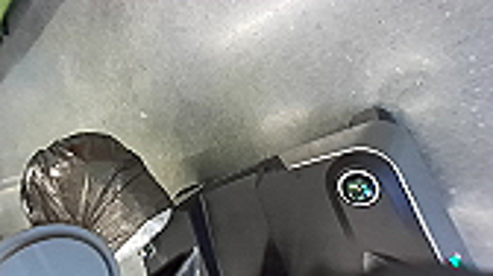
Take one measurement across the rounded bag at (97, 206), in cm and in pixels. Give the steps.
Actual size ≈ 26.9 cm
Edge pixels: (48, 147), (125, 240)
Size in pixels = sqrt((125 - 48)^2 + (240 - 147)^2) = 121 px
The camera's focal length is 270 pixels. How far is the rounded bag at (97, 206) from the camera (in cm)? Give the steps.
Distance = focal length * actual size / size in pixels = 270 * 26.9 / 121 = 60.0 cm
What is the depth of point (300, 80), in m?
0.67
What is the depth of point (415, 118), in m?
0.56
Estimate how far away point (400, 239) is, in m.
0.35
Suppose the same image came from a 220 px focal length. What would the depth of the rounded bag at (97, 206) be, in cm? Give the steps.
Distance = focal length * actual size / size in pixels = 220 * 26.9 / 121 = 48.9 cm
